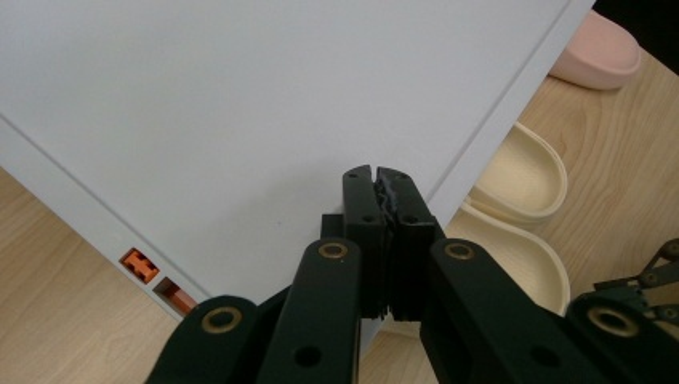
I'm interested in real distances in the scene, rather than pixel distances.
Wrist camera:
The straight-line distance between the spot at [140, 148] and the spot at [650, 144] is 49 cm.
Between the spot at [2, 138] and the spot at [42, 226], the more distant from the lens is the spot at [42, 226].
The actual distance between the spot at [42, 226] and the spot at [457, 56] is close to 29 cm.
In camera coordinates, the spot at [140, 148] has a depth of 12 cm.
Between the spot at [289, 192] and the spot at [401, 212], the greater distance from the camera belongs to the spot at [289, 192].
